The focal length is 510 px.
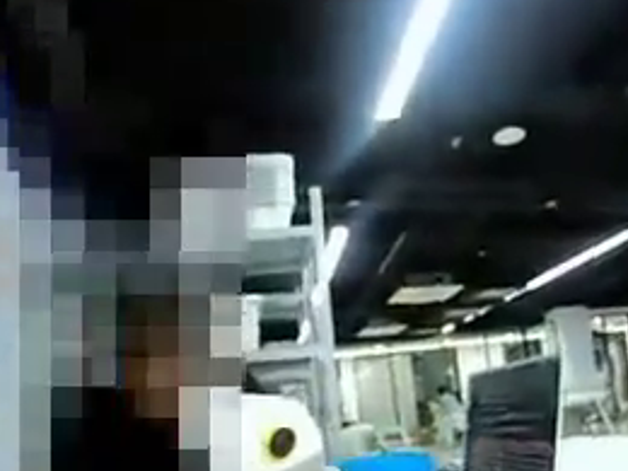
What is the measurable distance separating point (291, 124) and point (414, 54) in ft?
3.483

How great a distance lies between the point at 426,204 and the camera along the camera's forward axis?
419.9 cm

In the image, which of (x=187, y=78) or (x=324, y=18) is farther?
(x=187, y=78)

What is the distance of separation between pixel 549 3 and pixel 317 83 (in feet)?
4.398

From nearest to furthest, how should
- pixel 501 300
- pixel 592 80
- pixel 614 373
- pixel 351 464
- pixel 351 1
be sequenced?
pixel 351 464 → pixel 351 1 → pixel 592 80 → pixel 614 373 → pixel 501 300

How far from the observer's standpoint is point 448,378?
549.0cm

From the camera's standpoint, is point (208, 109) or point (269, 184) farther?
point (208, 109)

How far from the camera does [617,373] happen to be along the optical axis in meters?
4.845

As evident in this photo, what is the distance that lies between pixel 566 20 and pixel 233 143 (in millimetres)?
2152

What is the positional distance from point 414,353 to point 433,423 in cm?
86.9

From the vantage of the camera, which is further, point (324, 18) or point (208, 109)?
point (208, 109)

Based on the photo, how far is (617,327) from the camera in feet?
16.769

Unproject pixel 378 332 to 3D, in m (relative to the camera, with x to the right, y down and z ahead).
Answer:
(0.757, 1.148, 5.956)

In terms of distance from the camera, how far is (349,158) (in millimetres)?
3615

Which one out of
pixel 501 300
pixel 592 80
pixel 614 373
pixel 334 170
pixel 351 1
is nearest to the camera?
pixel 351 1

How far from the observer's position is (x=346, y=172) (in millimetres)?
3776

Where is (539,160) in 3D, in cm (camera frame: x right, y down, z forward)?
(165.6, -62.0, 354.9)

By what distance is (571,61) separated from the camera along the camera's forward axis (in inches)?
99.79

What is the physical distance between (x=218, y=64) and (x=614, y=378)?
5073mm

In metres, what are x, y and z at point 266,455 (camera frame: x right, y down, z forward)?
(-0.033, 0.140, 0.307)

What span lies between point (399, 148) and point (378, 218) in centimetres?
103.6

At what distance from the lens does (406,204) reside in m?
4.198

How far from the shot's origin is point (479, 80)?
2.814 meters
